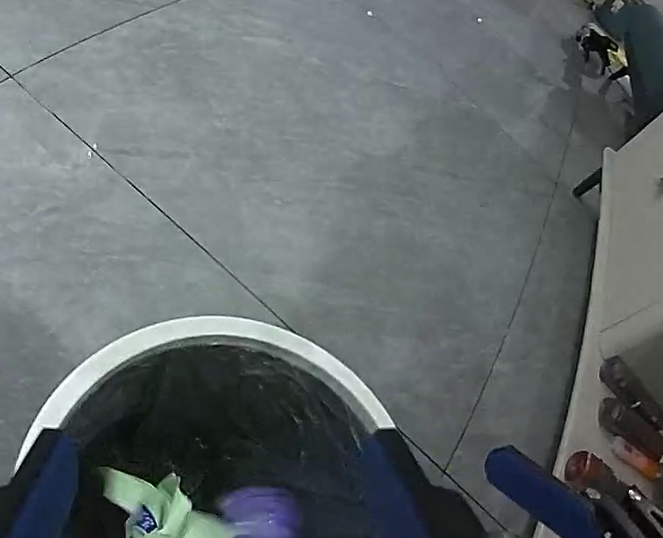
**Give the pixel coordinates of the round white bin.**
(86,380)

